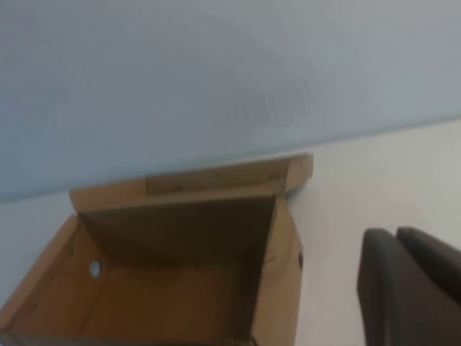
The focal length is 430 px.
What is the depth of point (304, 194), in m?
0.715
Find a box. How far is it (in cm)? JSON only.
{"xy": [184, 259], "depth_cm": 65.3}
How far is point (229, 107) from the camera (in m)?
0.802
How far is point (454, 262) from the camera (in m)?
0.095
